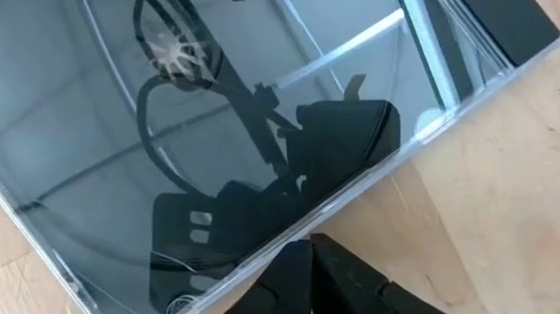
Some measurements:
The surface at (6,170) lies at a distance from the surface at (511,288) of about 151 millimetres.
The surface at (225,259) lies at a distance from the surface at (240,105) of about 44 millimetres.
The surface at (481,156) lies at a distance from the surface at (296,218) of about 51 millimetres.
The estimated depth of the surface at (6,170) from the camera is 119 millimetres.
